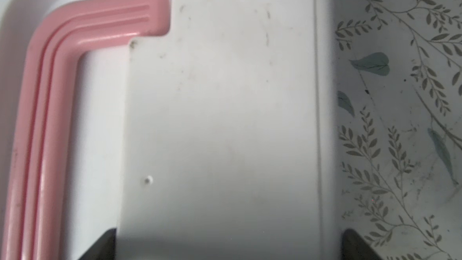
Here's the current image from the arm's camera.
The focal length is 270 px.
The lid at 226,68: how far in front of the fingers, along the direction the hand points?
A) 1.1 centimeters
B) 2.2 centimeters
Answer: B)
